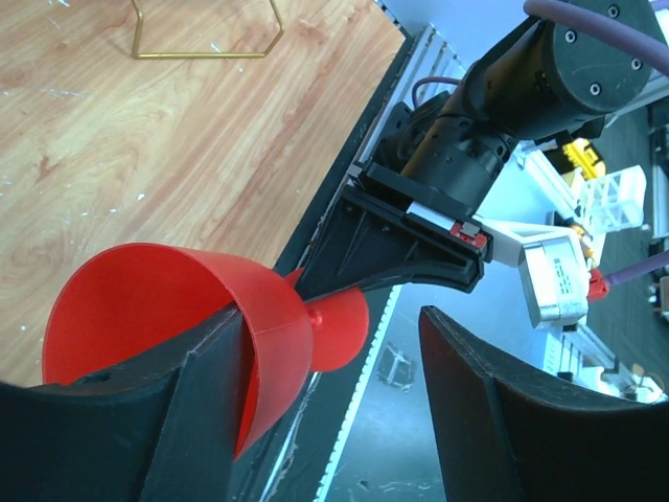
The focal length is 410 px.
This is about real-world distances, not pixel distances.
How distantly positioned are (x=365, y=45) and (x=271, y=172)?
0.911ft

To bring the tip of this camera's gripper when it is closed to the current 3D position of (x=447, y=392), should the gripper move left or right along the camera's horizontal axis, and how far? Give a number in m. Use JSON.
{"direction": "right", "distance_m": 0.026}

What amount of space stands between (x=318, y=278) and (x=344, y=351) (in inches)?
2.07

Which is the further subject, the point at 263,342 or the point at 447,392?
the point at 263,342

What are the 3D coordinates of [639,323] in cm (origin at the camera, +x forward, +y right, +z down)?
(325.5, 240.8, 55.6)

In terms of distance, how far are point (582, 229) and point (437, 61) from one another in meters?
0.437

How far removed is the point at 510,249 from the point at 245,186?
28.2 cm

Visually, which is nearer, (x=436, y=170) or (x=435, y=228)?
(x=435, y=228)

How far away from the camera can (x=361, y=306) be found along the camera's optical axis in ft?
0.898

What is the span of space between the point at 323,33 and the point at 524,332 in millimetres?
544

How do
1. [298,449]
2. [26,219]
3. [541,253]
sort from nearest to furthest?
[541,253] → [26,219] → [298,449]

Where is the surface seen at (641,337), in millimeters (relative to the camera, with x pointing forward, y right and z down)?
(3224, 2402, 659)

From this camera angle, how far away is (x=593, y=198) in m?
2.139

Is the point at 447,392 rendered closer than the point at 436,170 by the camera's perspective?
Yes

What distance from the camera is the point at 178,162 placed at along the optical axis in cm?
38.2

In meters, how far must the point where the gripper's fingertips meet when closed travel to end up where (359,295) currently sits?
0.125

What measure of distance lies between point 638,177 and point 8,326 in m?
2.463

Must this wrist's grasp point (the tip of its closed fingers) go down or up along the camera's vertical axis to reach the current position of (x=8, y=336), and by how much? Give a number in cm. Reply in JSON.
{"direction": "down", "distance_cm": 3.8}

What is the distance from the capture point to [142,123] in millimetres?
370

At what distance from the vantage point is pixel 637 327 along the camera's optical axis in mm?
3203

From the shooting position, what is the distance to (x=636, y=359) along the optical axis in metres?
3.060

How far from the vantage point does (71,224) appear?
1.047 ft

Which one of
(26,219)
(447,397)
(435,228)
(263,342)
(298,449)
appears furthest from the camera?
(298,449)

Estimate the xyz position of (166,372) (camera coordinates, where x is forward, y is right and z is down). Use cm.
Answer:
(7.4, -3.2, 2.2)

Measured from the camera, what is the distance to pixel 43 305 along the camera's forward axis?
0.976ft

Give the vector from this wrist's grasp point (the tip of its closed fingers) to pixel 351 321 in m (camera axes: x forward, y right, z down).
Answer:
(0.125, 0.008, 0.026)

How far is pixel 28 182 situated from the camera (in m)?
0.308
